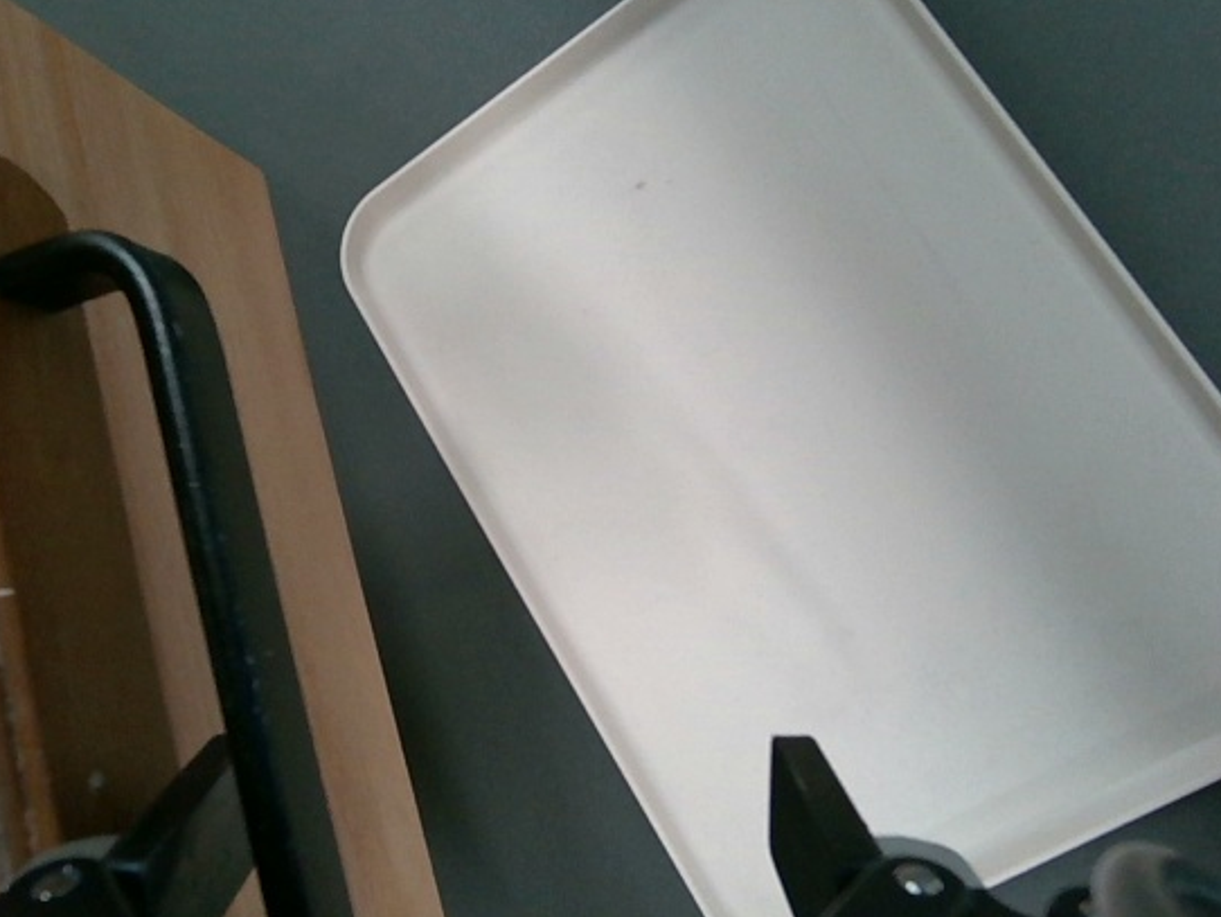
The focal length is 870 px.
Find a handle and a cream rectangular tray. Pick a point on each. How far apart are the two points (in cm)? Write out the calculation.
Handle: at (57, 273), depth: about 13.8 cm
Cream rectangular tray: at (827, 442), depth: about 36.1 cm
Gap in the image plane: about 19.3 cm
Depth gap = 36.1 - 13.8 = 22.3 cm
Distance = sqrt(gap in the image plane^2 + depth gap^2) = sqrt(19.3^2 + 22.3^2) = 29.5 cm
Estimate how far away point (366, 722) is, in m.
0.225
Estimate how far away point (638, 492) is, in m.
0.379
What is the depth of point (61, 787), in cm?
12.1
